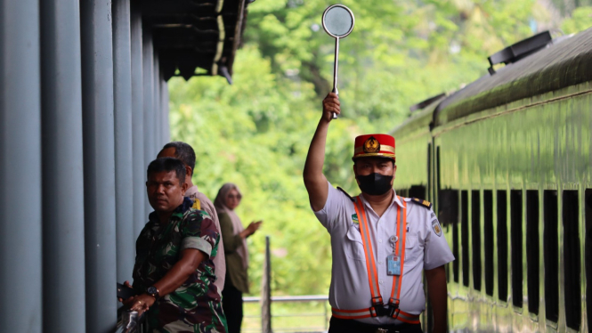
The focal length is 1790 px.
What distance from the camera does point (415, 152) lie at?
66.2ft

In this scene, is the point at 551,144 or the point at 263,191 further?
the point at 263,191

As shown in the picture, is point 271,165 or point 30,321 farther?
point 271,165

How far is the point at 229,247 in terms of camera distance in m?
16.7

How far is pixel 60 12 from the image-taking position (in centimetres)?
717

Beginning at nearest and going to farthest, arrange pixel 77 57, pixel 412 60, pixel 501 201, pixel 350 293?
pixel 77 57, pixel 350 293, pixel 501 201, pixel 412 60

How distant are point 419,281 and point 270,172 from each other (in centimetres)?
3987

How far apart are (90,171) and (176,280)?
1.28 metres

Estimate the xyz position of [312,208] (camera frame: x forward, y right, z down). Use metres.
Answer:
(8.68, 0.08, 0.21)

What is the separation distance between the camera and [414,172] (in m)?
20.3

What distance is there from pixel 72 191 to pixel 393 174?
235 cm

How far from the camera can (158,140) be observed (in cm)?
1947

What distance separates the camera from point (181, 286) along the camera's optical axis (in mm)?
8031

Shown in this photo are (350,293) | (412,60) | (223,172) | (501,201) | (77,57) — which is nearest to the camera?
(77,57)

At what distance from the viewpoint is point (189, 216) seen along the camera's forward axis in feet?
26.7

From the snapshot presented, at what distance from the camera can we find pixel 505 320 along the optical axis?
10.9 meters

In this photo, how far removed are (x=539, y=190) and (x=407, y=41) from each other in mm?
43895

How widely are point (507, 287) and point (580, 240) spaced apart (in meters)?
2.95

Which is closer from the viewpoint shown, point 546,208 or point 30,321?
point 30,321

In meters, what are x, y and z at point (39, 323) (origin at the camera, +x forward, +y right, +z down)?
(6.50, -0.93, 0.57)

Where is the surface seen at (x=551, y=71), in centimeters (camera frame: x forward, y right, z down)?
(899, 129, -48)

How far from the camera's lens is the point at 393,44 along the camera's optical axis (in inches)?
2076

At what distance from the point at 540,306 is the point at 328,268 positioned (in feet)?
132
